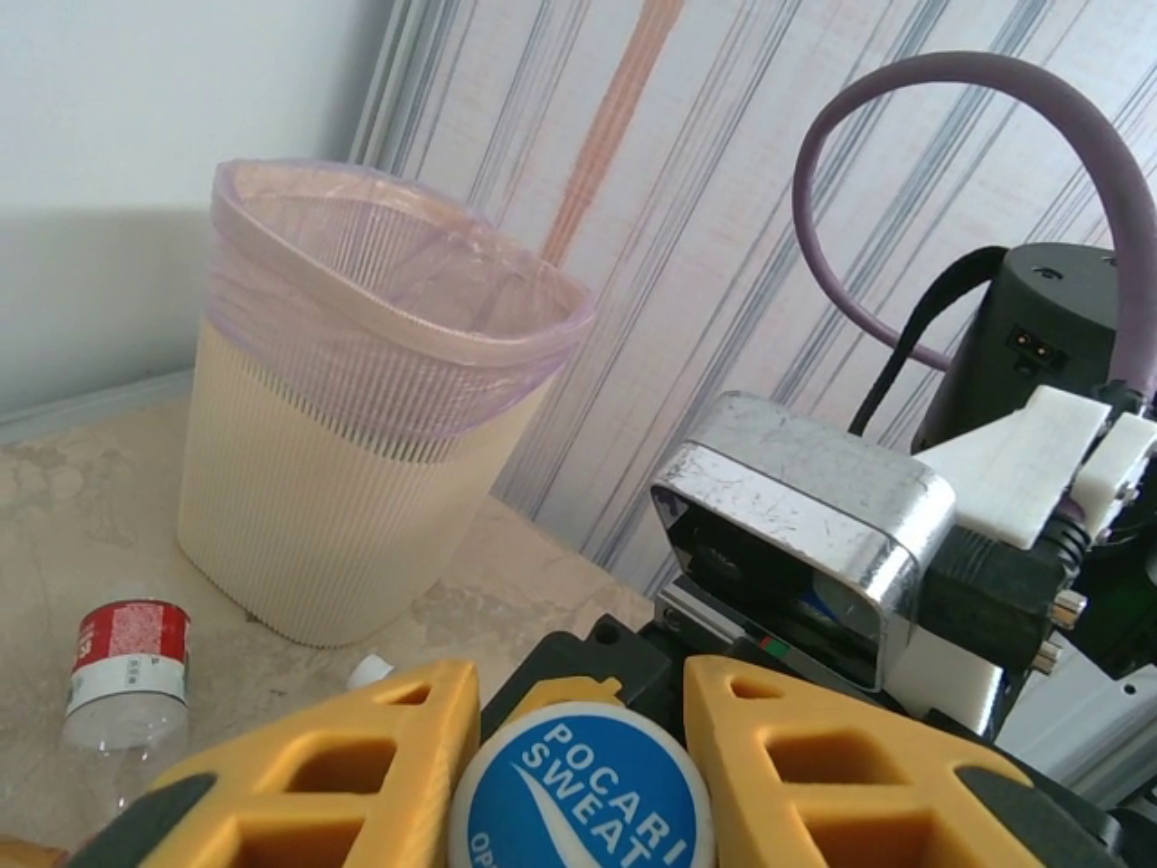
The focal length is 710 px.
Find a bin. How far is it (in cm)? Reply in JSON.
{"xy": [344, 489], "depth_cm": 46.9}
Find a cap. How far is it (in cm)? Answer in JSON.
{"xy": [579, 787], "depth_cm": 7.2}
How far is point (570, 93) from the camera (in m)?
0.741
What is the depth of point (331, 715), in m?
0.075
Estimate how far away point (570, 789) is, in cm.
7.1
